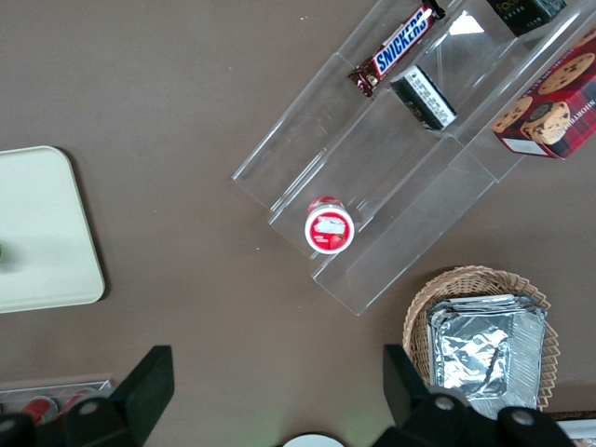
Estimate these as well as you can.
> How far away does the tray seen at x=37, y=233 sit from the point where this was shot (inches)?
Looks like 23.2 in.
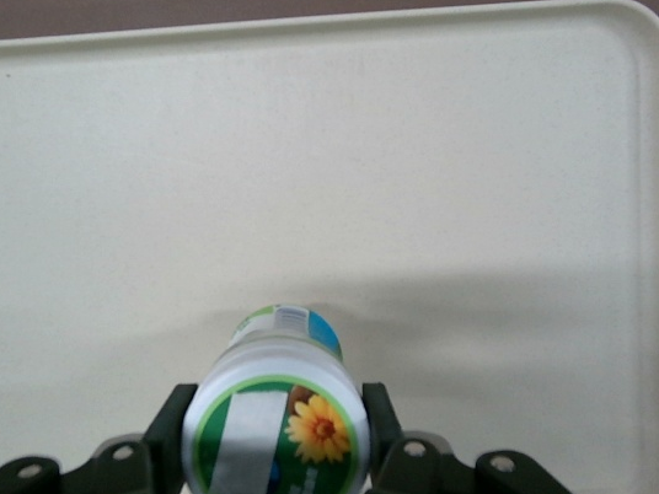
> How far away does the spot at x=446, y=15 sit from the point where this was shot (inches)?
Looks like 9.1 in.
